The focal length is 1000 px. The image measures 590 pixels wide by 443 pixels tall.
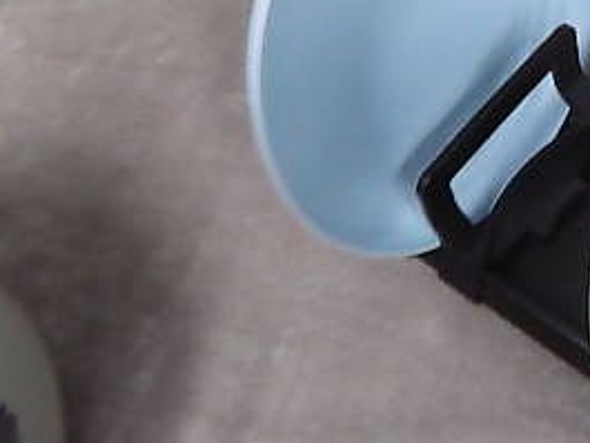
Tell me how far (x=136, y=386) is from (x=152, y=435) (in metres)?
0.028

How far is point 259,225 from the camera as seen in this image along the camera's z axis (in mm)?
535

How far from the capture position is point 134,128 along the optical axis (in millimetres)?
594

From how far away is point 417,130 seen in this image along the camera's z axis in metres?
0.465

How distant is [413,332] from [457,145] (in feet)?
0.329

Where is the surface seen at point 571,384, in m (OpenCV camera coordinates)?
(0.123, 0.072, 0.448)

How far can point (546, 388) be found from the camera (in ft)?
1.476

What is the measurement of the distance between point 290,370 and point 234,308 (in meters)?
0.047

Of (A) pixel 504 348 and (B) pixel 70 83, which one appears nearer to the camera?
(A) pixel 504 348

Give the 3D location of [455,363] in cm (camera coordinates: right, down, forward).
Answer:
(7.4, 6.6, 46.7)

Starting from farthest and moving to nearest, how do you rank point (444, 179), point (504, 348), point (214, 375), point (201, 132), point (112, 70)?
point (112, 70) > point (201, 132) > point (214, 375) > point (504, 348) > point (444, 179)

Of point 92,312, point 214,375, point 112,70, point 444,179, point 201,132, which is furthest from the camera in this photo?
point 112,70

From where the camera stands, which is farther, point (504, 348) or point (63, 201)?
point (63, 201)

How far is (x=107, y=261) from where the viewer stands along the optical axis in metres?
0.550

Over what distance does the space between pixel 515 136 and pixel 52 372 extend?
0.249m

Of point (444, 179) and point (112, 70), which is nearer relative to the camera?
point (444, 179)

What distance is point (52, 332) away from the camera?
1.761 ft

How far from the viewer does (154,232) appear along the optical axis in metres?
0.551

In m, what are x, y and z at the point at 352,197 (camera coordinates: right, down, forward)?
(0.026, -0.011, 0.444)

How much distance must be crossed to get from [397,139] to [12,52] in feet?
1.014

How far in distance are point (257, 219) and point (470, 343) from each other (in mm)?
136

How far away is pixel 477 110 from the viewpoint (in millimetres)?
437

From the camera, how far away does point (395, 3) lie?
43.3 centimetres
